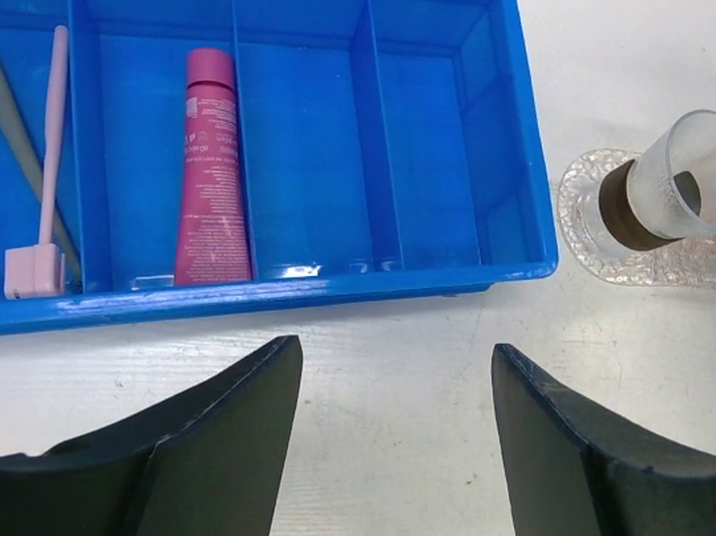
Would you say the blue bin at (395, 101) is less than 50 centimeters from the gripper's fingertips? Return JSON.
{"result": true}
hmm, the pink toothpaste tube... left of my hand or right? Return JSON.
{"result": "left"}
Would a 20 centimeters advance of the TCP along its approach vector fall short of the pink toothpaste tube? Return JSON.
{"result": false}
